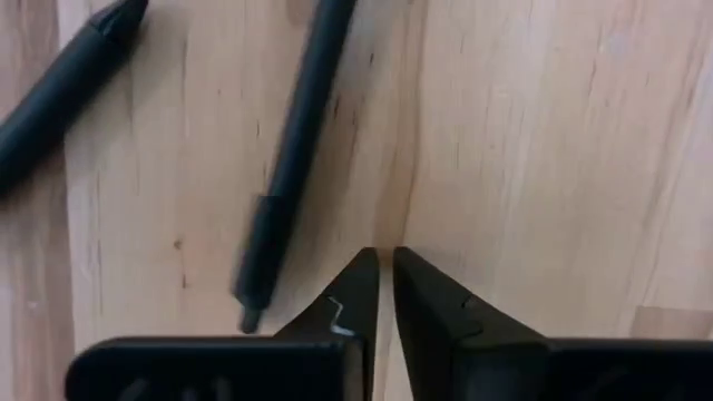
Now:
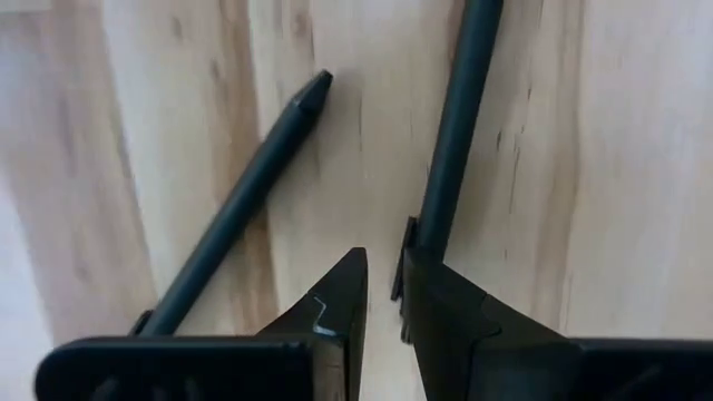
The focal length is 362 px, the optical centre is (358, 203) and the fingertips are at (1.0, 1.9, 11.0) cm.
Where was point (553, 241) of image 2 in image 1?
[390, 223]
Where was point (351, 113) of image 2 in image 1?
[174, 48]
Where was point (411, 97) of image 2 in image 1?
[245, 46]
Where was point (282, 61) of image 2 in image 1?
out of view
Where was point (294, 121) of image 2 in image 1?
[98, 43]
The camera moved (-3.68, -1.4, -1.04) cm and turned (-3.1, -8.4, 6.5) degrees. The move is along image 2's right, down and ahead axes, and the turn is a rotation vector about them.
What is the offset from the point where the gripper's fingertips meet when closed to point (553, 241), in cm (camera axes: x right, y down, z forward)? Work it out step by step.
Same point in image 1: (390, 223)
Lens distortion: small
With the camera's turn undone = (390, 223) rotated by (3.1, 8.4, -6.5) degrees = (445, 197)
Shift in x = 445 - 553 = -108 px
Pixels from centre = 445 - 358 = 87 px
Depth = (focal length * move right - pixels from centre * move ahead) / shift = (362 * (-3.68) - 87 * (-1.04)) / (-108) = (-1332.16 - (-90.48)) / (-108) = -1241.68 / (-108) = 11.5 cm
Right of the camera = (x - centre x) * depth / focal length = (553 - 358) * 11.5 / 362 = 6.2 cm
Down from the camera = (y - centre y) * depth / focal length = (241 - 203) * 11.5 / 362 = 1.2 cm
Offset = (right, down, depth) - fingertips = (6.2, 1.2, 11.5) - (1.0, 1.9, 11.0) = (5.2, -0.7, 0.5) cm
Between the fingers? no
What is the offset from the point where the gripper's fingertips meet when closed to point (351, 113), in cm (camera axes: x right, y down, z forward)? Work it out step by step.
Same point in image 1: (174, 48)
Lens distortion: small
With the camera's turn undone = (174, 48) rotated by (3.1, 8.4, -6.5) degrees = (217, 53)
Shift in x = 217 - 351 = -134 px
Pixels from centre = 217 - 358 = -141 px
Depth = (focal length * move right - pixels from centre * move ahead) / shift = (362 * (-3.68) - (-141) * (-1.04)) / (-134) = (-1332.16 - 146.64) / (-134) = -1478.8 / (-134) = 11.0 cm
Right of the camera = (x - centre x) * depth / focal length = (351 - 358) * 11.0 / 362 = -0.2 cm
Down from the camera = (y - centre y) * depth / focal length = (113 - 203) * 11.0 / 362 = -2.7 cm
Offset = (right, down, depth) - fingertips = (-0.2, -2.7, 11.0) - (1.0, 1.9, 11.0) = (-1.2, -4.6, 0.0) cm
Between the fingers? no
